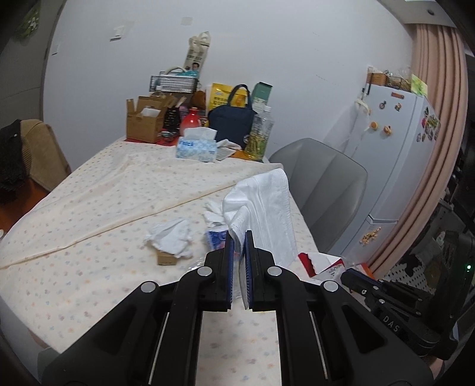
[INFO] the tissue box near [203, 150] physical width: 7 cm
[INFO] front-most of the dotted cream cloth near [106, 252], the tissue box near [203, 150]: the dotted cream cloth
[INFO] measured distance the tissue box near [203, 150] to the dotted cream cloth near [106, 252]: 43 cm
